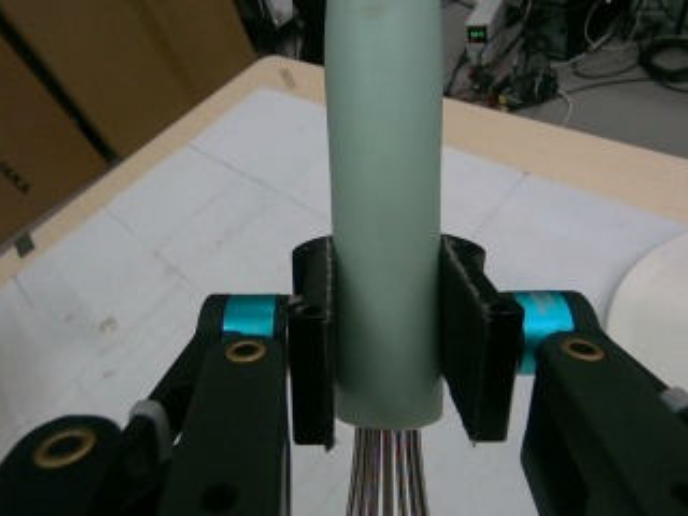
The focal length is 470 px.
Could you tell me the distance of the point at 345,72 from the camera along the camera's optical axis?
9.0cm

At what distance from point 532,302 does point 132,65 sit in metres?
2.020

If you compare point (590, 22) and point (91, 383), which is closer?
point (91, 383)

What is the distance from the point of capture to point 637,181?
39.0 centimetres

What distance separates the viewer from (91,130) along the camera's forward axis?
1896 millimetres

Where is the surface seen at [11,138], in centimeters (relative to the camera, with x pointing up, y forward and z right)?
(43.6, 166.7, -121.1)

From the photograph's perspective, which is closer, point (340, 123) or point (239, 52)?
point (340, 123)

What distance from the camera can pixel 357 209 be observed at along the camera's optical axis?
92mm

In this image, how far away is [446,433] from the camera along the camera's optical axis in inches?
11.47

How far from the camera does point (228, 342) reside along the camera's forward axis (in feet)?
0.226

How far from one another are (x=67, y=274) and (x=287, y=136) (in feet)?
0.938

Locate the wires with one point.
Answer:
(388, 471)

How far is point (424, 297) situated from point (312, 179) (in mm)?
402

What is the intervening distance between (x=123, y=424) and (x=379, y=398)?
1.098ft

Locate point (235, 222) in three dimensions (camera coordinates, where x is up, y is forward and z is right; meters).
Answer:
(0.036, 0.474, -0.111)

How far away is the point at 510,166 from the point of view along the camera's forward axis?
1.387 ft

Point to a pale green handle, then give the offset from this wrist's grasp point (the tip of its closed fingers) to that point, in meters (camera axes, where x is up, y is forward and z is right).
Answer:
(385,216), offset (0.014, -0.023, 0.001)

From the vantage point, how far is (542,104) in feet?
4.794

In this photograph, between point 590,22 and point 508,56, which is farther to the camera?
point 508,56
